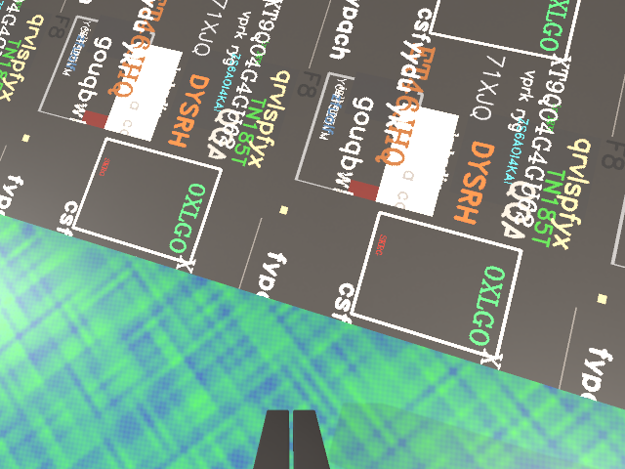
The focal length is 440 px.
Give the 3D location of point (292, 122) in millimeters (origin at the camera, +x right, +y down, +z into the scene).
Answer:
(-5, -27, 107)

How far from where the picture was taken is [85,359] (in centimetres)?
11.4

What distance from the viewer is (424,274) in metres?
0.100

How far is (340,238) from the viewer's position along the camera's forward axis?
0.334ft

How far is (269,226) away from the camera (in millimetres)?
103

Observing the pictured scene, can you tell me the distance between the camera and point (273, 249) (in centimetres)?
10.2

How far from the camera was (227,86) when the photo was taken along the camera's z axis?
10.9 cm

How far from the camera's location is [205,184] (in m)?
0.105

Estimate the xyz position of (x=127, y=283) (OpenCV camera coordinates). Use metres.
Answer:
(-0.051, 0.014, 0.118)

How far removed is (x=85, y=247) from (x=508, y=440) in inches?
4.72

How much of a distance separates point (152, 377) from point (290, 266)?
5.0cm

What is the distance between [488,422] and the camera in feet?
0.361

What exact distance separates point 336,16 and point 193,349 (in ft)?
0.305
